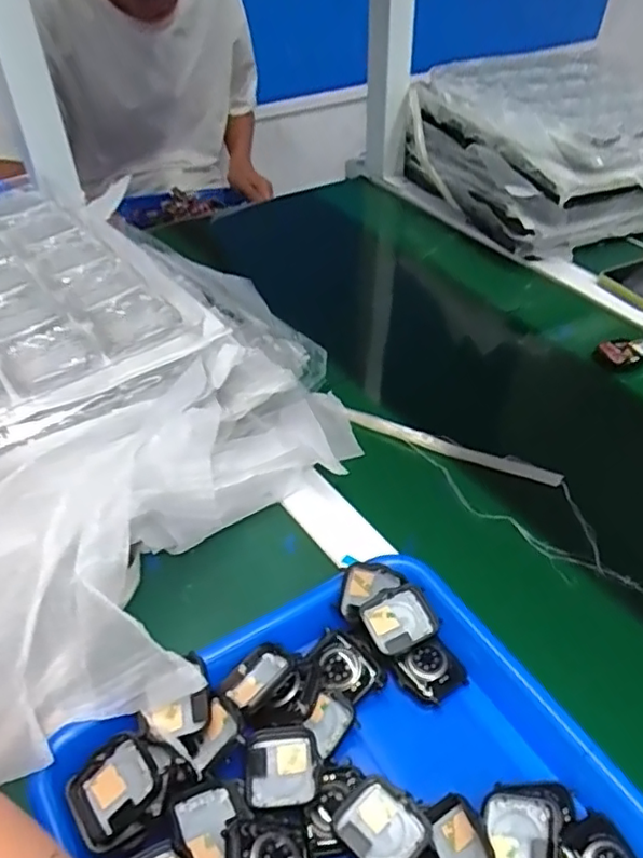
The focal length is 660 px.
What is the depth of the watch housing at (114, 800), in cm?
32.2
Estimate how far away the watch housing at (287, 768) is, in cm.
34.5
